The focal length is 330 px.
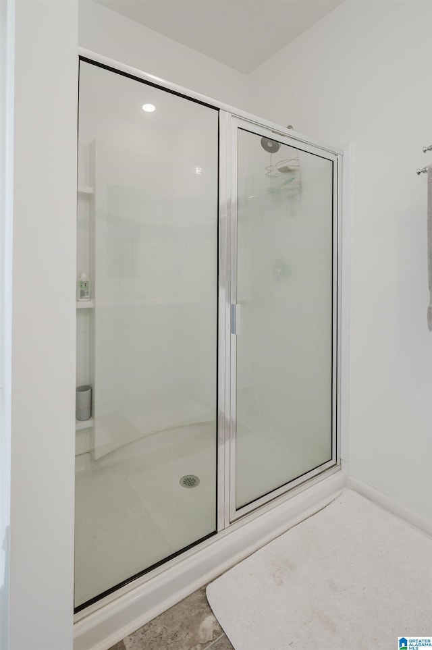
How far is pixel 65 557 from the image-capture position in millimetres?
465

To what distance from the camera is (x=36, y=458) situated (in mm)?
426

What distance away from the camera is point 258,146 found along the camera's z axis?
141cm

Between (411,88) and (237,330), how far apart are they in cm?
131

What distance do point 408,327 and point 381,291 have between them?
0.70 ft

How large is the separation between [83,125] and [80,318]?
1.97 ft

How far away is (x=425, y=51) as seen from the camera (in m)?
1.40

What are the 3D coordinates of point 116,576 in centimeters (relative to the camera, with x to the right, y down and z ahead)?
(-32, 82, 108)

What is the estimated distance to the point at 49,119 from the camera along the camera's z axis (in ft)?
1.36

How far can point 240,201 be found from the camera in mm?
1356

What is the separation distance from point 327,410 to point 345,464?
29 cm

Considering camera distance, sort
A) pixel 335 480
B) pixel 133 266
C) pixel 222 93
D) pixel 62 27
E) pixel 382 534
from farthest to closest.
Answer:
pixel 222 93
pixel 335 480
pixel 382 534
pixel 133 266
pixel 62 27

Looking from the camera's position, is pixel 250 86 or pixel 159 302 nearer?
pixel 159 302

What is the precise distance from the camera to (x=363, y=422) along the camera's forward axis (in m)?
1.71

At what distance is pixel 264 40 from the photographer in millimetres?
2020

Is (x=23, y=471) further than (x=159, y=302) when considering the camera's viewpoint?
No

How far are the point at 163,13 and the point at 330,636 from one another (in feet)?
9.38

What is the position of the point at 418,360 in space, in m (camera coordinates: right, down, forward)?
(0.90, 0.16, 1.48)

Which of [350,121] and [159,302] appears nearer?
[159,302]

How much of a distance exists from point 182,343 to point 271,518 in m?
0.83

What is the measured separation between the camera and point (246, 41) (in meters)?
2.03

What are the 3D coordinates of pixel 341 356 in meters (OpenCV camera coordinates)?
(0.68, 0.17, 1.78)

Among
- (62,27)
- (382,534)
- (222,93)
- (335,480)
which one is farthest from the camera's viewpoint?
(222,93)
